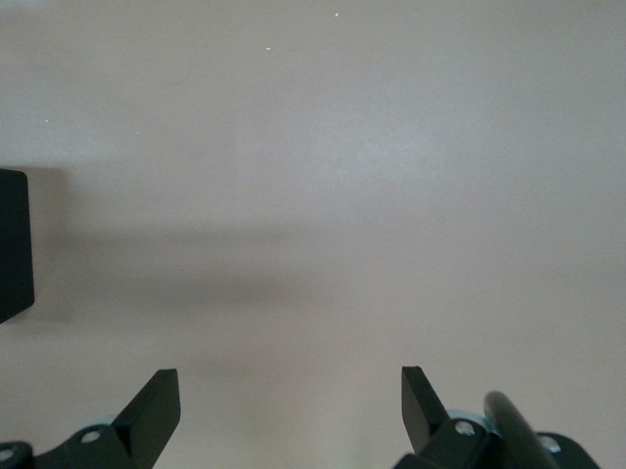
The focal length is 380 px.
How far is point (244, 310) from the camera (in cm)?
63.1
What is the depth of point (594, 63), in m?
0.575
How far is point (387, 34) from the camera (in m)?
0.569
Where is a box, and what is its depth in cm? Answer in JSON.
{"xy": [12, 245], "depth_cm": 56.2}
